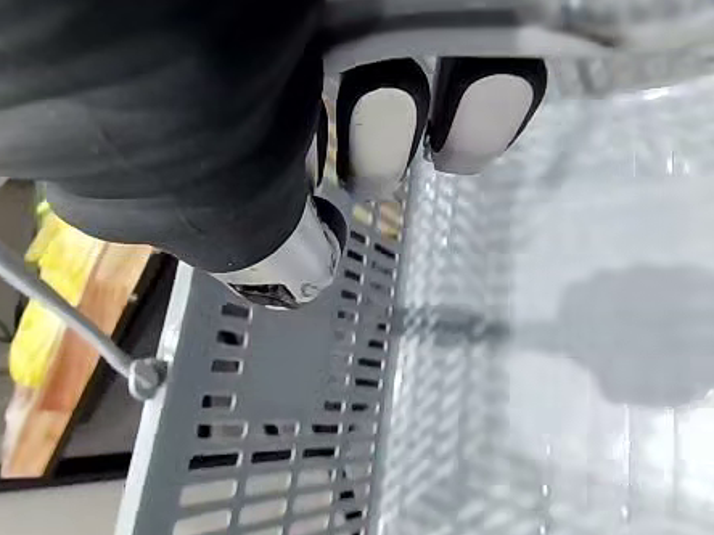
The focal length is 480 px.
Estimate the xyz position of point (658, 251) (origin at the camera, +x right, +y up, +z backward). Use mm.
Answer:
(160, 9, -283)

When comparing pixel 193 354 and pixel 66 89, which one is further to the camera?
pixel 193 354

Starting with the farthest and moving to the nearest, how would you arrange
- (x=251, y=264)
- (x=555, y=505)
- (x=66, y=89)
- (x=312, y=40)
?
(x=555, y=505)
(x=251, y=264)
(x=312, y=40)
(x=66, y=89)

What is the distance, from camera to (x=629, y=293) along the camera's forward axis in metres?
0.289

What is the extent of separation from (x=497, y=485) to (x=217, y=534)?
16.6 centimetres

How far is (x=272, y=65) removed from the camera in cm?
5.9

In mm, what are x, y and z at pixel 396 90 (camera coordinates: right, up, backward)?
(7, 32, -87)

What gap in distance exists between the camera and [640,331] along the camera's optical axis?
0.285 metres

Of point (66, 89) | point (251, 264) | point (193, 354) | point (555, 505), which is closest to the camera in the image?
point (66, 89)

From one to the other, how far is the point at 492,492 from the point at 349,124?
274 millimetres

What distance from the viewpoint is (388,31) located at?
0.072 m

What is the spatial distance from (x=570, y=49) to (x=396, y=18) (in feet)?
0.080

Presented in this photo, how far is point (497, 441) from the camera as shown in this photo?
31.0 cm

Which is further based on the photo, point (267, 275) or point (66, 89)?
point (267, 275)

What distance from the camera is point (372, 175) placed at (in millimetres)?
110

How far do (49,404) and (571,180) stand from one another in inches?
31.13

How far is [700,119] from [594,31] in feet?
0.885

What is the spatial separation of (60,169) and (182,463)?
0.580ft

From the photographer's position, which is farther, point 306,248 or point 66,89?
point 306,248

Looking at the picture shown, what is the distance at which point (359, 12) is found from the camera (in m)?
0.069

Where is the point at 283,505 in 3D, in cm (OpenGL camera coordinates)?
(-4.0, -12.8, -26.4)

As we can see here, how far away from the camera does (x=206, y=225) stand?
0.075m

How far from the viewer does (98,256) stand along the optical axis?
0.619 m
